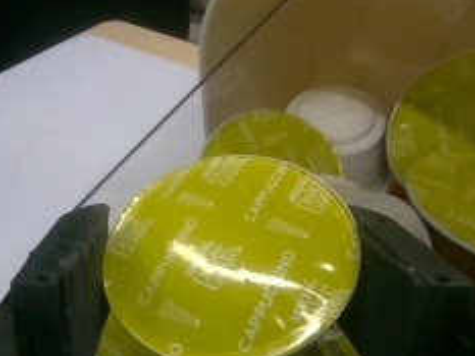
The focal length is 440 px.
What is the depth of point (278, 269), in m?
0.084
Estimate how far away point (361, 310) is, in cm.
8.6
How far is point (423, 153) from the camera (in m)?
0.150
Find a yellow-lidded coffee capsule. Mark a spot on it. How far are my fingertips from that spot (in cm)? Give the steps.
Where the fingertips would meet: at (215, 231), depth: about 11.2 cm
Yellow-lidded coffee capsule: at (231, 261), depth: about 8.6 cm
Ahead = object depth - fingertip depth = 8.6 - 11.2 = -2.6 cm
Right of the fingertips: about 0.1 cm
Down from the fingertips: about 0.4 cm
Distance = sqrt(ahead^2 + right^2 + down^2) = sqrt((-2.6)^2 + 0.1^2 + 0.4^2) = 2.6 cm
